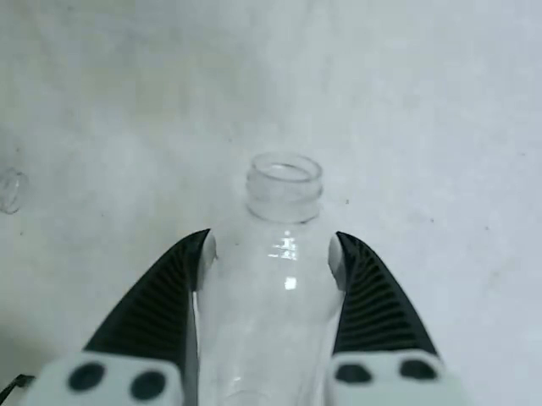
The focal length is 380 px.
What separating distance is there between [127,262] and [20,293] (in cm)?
6.3

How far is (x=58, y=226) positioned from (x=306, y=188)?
122 millimetres

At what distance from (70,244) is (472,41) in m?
0.20

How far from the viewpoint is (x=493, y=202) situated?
7.04 inches

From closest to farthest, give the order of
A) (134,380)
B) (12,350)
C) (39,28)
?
1. (134,380)
2. (39,28)
3. (12,350)

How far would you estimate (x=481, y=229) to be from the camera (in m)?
0.18

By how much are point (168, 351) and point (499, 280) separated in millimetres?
176

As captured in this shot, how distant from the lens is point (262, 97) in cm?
16.1

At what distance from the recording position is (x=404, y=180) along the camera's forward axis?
0.17 meters

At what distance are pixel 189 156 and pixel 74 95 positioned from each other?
5.3cm

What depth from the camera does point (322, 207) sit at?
0.18 metres

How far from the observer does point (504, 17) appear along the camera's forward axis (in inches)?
5.82

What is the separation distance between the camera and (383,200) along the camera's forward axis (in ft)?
0.59

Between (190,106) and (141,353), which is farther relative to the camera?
(190,106)

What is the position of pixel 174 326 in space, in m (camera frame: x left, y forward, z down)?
(0.025, 0.092, 0.030)

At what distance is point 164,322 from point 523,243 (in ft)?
0.57

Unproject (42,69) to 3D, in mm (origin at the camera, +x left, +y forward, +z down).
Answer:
(97, 158, -55)

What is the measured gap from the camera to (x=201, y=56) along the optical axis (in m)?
0.15

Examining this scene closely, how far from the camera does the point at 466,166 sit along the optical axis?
0.17 metres

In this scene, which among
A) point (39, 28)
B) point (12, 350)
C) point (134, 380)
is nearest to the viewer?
point (134, 380)

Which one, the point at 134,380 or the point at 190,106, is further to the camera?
the point at 190,106

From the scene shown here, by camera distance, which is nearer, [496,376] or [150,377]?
[150,377]

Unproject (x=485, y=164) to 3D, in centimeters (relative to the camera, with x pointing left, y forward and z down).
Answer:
(-9.3, 17.1, -1.7)
